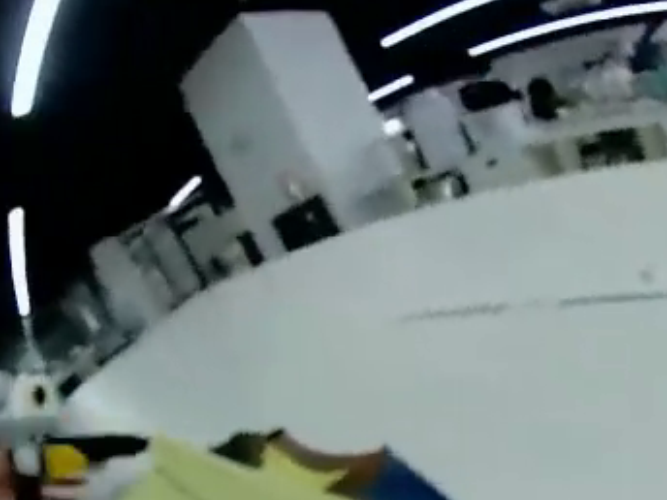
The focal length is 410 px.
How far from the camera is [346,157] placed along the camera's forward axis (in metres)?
3.023

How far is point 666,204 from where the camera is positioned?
0.417m

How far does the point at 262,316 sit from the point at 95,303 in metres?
5.823

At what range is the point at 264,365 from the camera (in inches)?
19.70

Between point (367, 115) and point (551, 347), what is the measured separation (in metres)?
3.310

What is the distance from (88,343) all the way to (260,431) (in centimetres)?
598.4

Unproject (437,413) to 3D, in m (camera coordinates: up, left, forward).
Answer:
(-0.108, -0.068, 0.247)

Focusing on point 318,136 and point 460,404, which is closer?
point 460,404

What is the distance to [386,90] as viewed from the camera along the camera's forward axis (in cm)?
614.0

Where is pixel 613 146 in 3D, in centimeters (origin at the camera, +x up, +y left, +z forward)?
(143.2, -305.2, 380.1)

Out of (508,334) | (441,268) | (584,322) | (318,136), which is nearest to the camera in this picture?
(584,322)

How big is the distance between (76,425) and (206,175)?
2.921m

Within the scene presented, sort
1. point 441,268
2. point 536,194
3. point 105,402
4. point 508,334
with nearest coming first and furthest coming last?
point 508,334, point 441,268, point 536,194, point 105,402

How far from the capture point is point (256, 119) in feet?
9.647

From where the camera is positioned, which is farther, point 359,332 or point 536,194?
point 536,194

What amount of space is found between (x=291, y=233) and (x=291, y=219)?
0.329 ft

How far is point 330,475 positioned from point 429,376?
0.373 feet

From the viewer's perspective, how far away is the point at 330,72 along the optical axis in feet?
10.321

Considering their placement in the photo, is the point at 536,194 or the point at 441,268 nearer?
the point at 441,268

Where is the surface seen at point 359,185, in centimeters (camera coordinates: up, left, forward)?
(48.9, -18.1, 301.7)

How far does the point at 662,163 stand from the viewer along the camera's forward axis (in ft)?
2.054

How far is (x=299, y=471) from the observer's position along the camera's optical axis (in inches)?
9.57

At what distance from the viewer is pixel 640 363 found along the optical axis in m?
0.190
